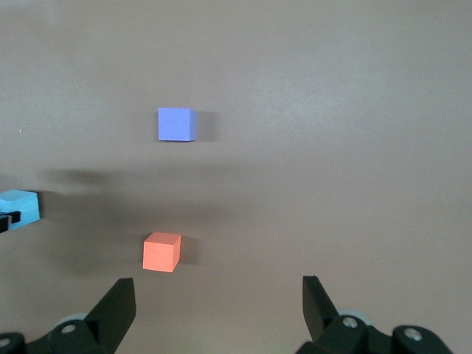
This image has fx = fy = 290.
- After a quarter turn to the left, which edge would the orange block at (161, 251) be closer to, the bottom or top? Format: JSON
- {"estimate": "bottom"}
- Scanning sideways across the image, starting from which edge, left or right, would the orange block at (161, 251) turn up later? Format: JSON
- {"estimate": "right"}
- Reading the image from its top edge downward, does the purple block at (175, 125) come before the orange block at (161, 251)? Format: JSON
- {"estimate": "yes"}
